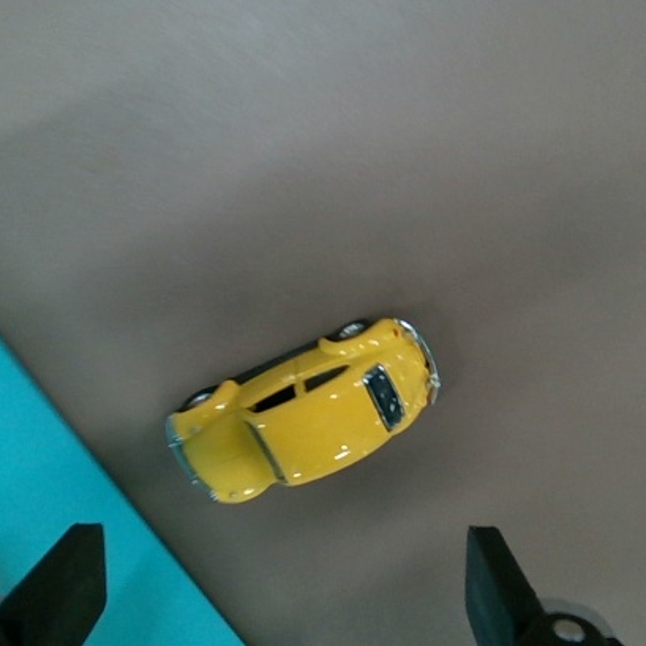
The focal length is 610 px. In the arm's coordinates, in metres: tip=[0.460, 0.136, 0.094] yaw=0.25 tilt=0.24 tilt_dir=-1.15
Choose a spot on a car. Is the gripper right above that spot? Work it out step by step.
Car: at (304, 417)
Spot straight below the gripper: (291, 421)
Error right in the image ≈ 0.005 m
Error up in the image ≈ 0.001 m
Image right, in the arm's axes = (cos(yaw), sin(yaw)) = (cos(0.25), sin(0.25)) = (0.969, 0.247)
Image up, in the arm's axes = (-sin(yaw), cos(yaw)) = (-0.247, 0.969)
Move = error right * image right + error up * image up = 0.005 * (0.969, 0.247) + 0.001 * (-0.247, 0.969) = (0.005, 0.002) m
New position = tip + move = (0.460, 0.136) + (0.005, 0.002) = (0.465, 0.138) m
Distance to move = sqrt(0.005^2 + 0.002^2) = 0.005 m
Lined up (within 0.02 m)? 0.005 < 0.02, so yes
